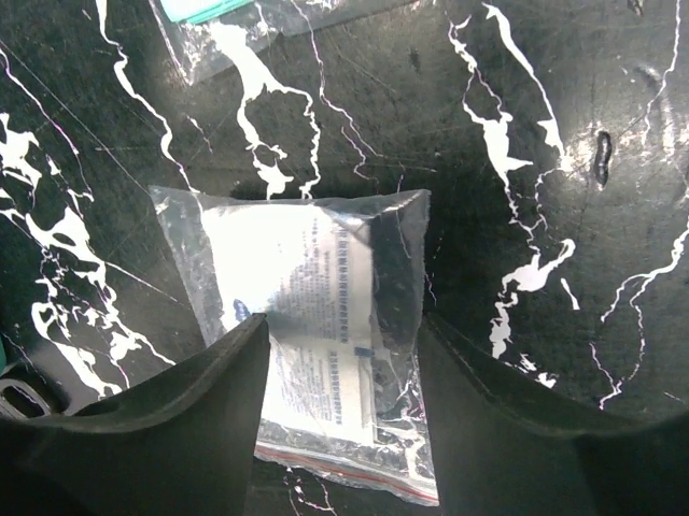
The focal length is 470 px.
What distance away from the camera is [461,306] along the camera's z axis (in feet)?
0.475

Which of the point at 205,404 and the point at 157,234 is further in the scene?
the point at 157,234

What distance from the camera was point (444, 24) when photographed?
111 mm

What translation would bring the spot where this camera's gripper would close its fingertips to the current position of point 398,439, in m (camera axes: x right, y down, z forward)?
(0.021, 0.048, 0.027)

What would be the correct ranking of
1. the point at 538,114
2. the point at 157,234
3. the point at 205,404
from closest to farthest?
the point at 205,404 < the point at 538,114 < the point at 157,234

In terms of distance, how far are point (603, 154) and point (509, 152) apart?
2.2cm

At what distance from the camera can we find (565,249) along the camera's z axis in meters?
0.128

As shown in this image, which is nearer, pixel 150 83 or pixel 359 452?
pixel 150 83

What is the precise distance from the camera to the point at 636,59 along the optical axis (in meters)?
0.104

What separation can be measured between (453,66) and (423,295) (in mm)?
67

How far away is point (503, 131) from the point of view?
118mm

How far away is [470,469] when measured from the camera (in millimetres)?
86

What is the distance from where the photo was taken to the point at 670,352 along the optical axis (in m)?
0.133

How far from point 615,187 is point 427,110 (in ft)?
0.169

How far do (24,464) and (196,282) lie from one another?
0.412ft

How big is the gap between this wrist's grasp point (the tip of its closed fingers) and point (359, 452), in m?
0.065

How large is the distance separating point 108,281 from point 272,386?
0.078 metres

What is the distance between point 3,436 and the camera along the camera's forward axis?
4.0 centimetres

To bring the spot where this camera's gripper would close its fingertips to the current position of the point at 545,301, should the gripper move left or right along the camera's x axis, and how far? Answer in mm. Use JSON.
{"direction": "right", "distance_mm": 60}

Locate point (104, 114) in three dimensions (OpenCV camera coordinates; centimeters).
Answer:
(-7.6, -4.5, 14.7)

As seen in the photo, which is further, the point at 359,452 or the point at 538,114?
the point at 359,452

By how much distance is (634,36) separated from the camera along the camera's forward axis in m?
0.102

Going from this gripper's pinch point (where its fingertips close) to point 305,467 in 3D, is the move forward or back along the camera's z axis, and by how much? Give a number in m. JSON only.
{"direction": "forward", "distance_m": 0.050}

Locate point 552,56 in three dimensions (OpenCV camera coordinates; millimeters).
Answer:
(49, -47, 108)

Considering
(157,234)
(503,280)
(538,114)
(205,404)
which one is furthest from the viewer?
(157,234)

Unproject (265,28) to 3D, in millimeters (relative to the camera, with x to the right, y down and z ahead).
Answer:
(-21, -60, 122)

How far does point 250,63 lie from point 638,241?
0.375 feet
